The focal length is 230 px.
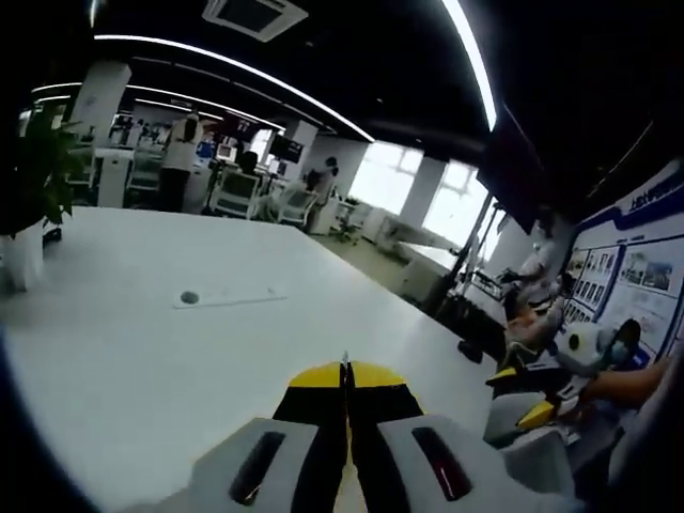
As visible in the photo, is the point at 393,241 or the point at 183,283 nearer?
the point at 183,283

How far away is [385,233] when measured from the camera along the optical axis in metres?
5.069

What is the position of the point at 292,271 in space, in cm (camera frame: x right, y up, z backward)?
(-17.2, -4.7, -71.0)

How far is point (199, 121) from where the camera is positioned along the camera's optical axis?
1.749 m

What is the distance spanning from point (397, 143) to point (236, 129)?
12.922ft

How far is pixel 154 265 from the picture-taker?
0.407 m

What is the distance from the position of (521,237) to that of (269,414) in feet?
15.861

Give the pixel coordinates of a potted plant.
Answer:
(32,192)

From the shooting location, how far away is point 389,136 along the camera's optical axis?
508.5 cm

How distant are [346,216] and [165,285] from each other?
4546 millimetres

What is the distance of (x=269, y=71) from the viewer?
111.98 inches

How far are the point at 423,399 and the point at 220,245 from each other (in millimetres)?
719

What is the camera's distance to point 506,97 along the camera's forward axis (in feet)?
5.217

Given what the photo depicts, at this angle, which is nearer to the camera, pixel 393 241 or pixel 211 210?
pixel 211 210

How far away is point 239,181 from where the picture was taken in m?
2.182

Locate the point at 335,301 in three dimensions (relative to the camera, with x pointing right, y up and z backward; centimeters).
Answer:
(-3.1, -12.8, -63.8)

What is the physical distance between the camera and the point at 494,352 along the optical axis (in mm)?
701

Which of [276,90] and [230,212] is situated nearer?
[230,212]
